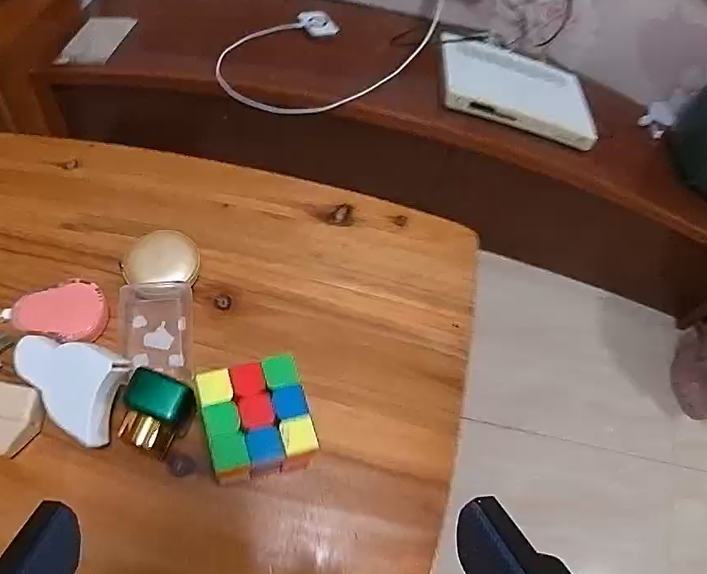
**Question:** is the point at (x=273, y=51) further away than 51 cm from cam
Yes or no?
**Answer:** yes

**Question:** How far back from the lens is the point at (x=415, y=448), in cm? A rough figure will do. Tell me briefly.
**Answer:** 30 cm from the camera.

**Question:** Which is closer to the camera if you compare the point at (x=573, y=174) and the point at (x=36, y=230)? Tell me briefly.
**Answer:** Going with the point at (x=36, y=230).

**Question:** Distance of the point at (x=88, y=335) from the lens, in cm? A rough figure will do. Tell me briefly.
**Answer:** Close to 29 cm.

**Question:** I want to know how far the point at (x=87, y=205) is from the camera. Report lengths in cm. A rough figure will do. Tell me briefly.
**Answer:** Roughly 35 cm.

**Question:** Quick check: how far is the point at (x=36, y=230) from the point at (x=415, y=448), in cm? A rough figure will do. Tell me briefly.
**Answer:** approx 31 cm

**Question:** Does the point at (x=513, y=277) fall at a range of less than 200 cm from the camera? Yes or no?
**Answer:** yes

